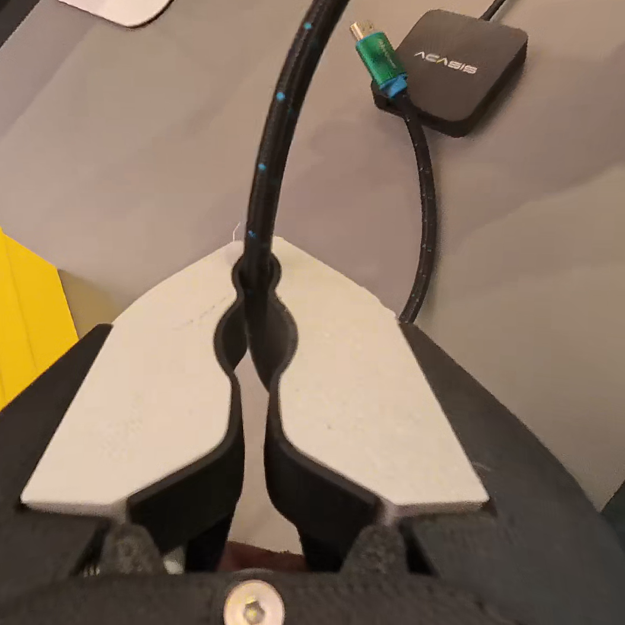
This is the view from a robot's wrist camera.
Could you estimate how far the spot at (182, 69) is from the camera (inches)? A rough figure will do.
13 inches.
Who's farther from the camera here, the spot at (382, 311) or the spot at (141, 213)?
The spot at (141, 213).
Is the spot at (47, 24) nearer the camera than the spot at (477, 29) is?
No.
